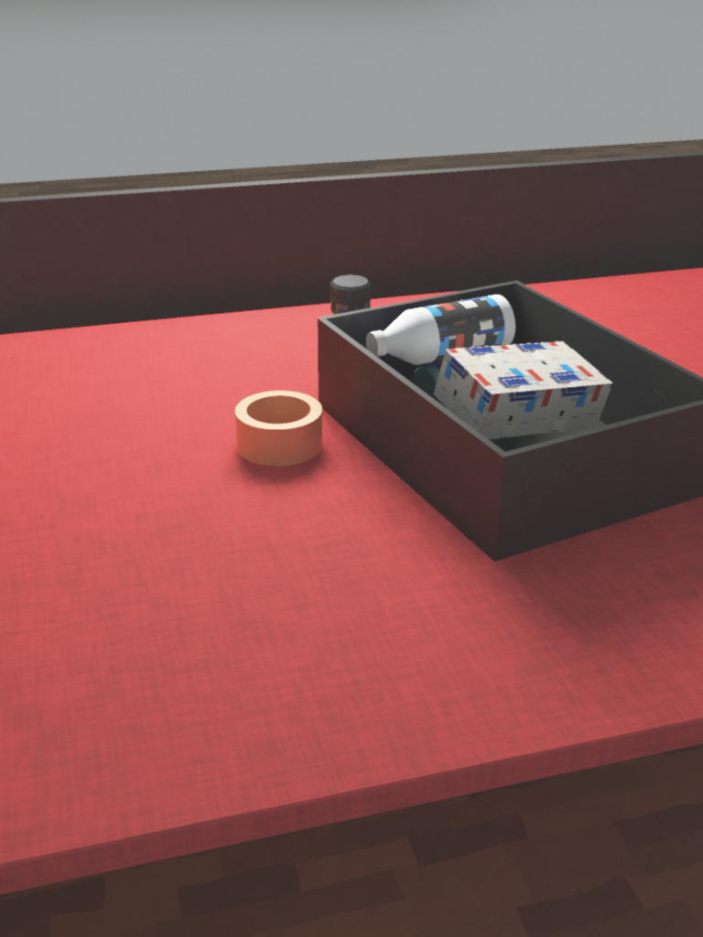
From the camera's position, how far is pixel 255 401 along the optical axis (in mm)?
1296

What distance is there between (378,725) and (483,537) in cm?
27.8

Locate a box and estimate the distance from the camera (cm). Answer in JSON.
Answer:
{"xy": [522, 389], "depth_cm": 114.4}

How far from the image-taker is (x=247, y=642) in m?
0.971

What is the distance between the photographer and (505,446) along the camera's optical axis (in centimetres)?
129.1

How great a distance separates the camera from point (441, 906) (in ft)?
5.514

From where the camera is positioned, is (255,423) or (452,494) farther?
(255,423)

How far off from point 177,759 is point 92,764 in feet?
0.213

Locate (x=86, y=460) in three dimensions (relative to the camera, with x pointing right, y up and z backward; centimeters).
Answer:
(-30.9, 0.9, -126.2)

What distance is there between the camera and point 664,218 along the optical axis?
1.886 metres

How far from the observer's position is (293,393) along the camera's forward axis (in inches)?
51.60

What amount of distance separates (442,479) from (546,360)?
19.4cm

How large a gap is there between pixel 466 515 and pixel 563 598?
0.140 meters

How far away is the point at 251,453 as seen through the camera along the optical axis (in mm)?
1256

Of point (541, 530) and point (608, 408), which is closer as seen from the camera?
point (541, 530)

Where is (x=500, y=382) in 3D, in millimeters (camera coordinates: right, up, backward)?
(158, 91, -1146)

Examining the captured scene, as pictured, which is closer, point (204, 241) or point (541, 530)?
point (541, 530)

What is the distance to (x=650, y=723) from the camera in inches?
34.80
